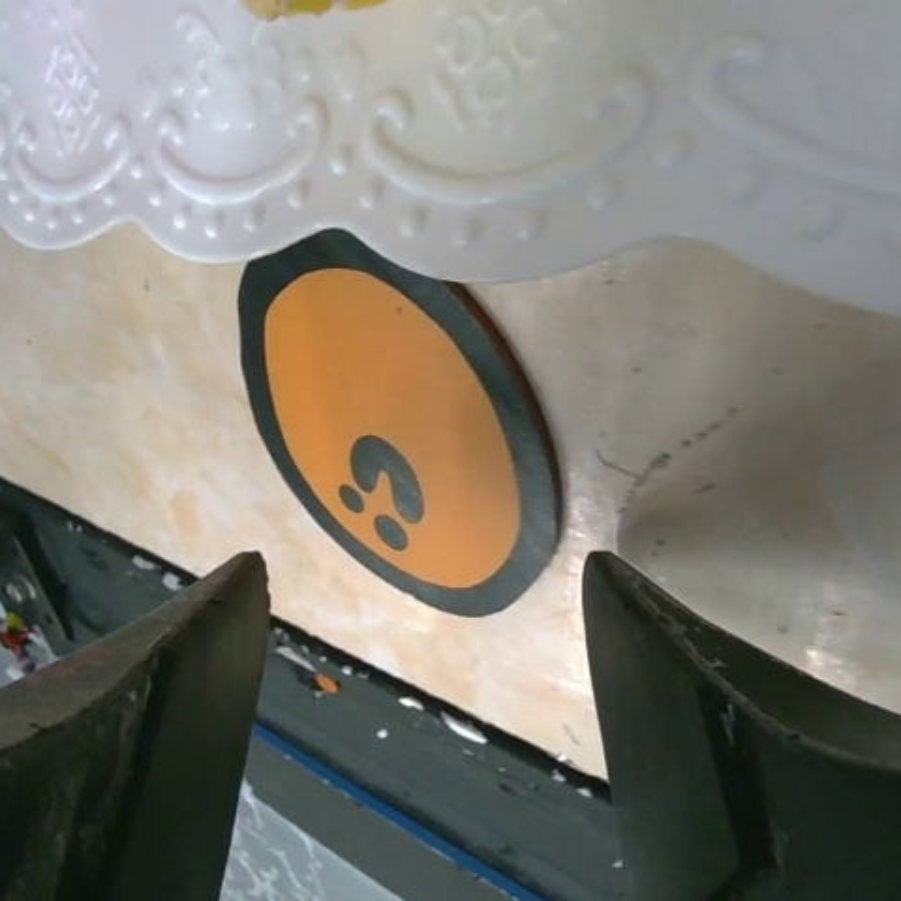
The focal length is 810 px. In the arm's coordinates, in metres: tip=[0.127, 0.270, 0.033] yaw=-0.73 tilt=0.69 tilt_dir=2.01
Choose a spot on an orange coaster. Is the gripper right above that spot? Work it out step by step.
Orange coaster: pixel (402, 442)
Going straight down, the gripper lands at: (496, 505)
Offset right in the picture ≈ -0.024 m
Offset up in the picture ≈ 0.006 m
Picture right, in the arm's axes = (cos(yaw), sin(yaw)) = (cos(-0.73), sin(-0.73)) = (0.745, -0.667)
Picture up, in the arm's axes = (-sin(yaw), cos(yaw)) = (0.667, 0.745)
Move = offset right × picture right + offset up × picture up = -0.024 × (0.745, -0.667) + 0.006 × (0.667, 0.745) = (-0.014, 0.020) m
New position = tip + move = (0.127, 0.270) + (-0.014, 0.020) = (0.113, 0.290) m
Distance to move = √((-0.014)² + 0.020²) = 0.024 m
Lined up (within 0.02 m)? 0.024 ≥ 0.02, so no
